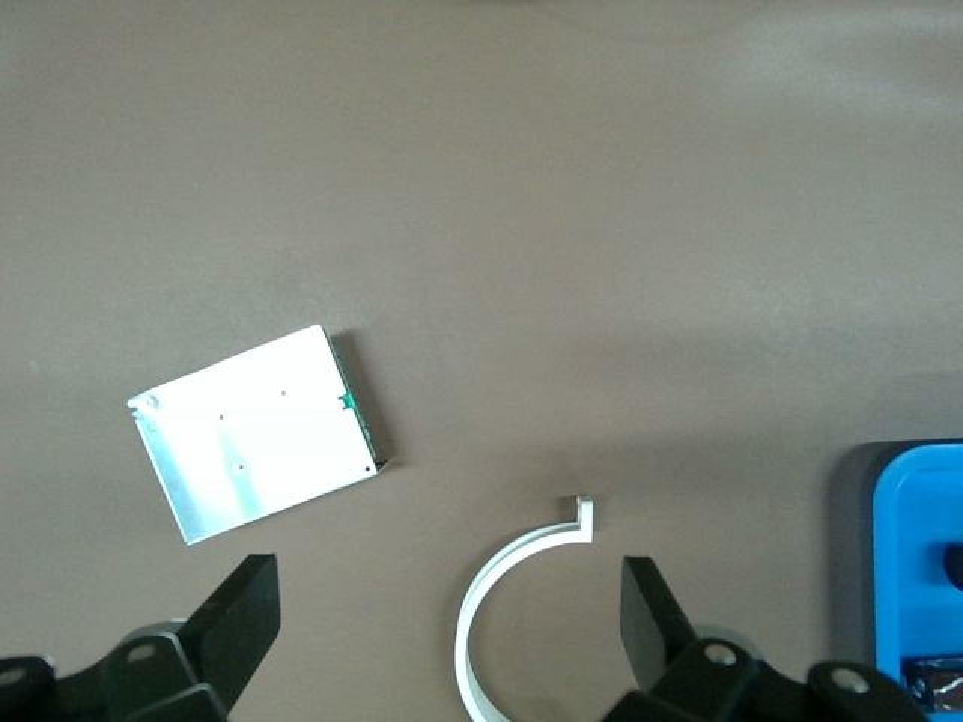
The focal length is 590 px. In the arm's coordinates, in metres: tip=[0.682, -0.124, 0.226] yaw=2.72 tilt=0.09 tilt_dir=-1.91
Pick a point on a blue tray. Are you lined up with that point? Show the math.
Blue tray: pixel (918, 579)
Going straight down, the gripper lands at: (474, 459)
Gap right in the picture ~ 0.299 m
Gap up in the picture ~ -0.087 m
Picture right, in the arm's axes = (cos(yaw), sin(yaw)) = (cos(2.72), sin(2.72)) = (-0.912, 0.409)
Picture up, in the arm's axes = (-sin(yaw), cos(yaw)) = (-0.409, -0.912)
Move = gap right * picture right + gap up * picture up = 0.299 * (-0.912, 0.409) + (-0.087) * (-0.409, -0.912) = (-0.237, 0.202) m
Goal = tip + move = (0.682, -0.124) + (-0.237, 0.202) = (0.445, 0.078) m
Length of the move = sqrt((-0.237)**2 + 0.202**2) = 0.311 m
Lined up (within 0.02 m)? 0.311 >= 0.02, so no
